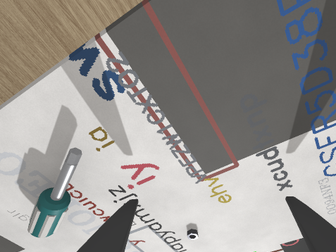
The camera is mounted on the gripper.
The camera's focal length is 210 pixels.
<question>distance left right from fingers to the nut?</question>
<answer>15 mm left</answer>
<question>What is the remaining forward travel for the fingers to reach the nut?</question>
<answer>~18 mm</answer>
